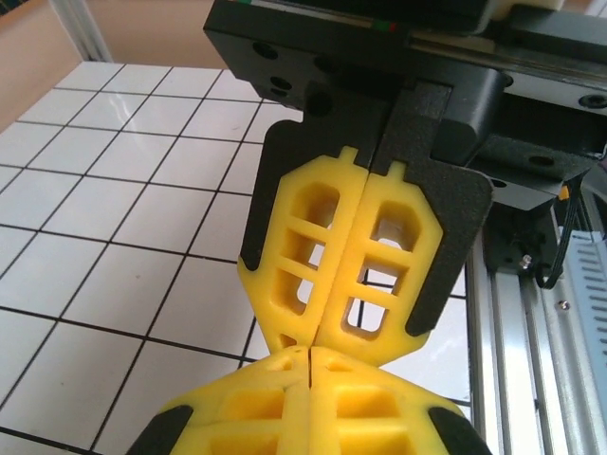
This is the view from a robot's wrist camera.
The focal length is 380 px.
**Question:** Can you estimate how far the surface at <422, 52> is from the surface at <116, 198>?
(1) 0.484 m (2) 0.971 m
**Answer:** (1)

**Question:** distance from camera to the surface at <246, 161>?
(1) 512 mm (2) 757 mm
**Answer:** (1)

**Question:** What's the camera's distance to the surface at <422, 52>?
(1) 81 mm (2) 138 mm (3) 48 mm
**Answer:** (1)

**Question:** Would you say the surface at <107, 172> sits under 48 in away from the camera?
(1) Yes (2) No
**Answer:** (1)

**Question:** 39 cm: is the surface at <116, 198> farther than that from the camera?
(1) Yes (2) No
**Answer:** (1)

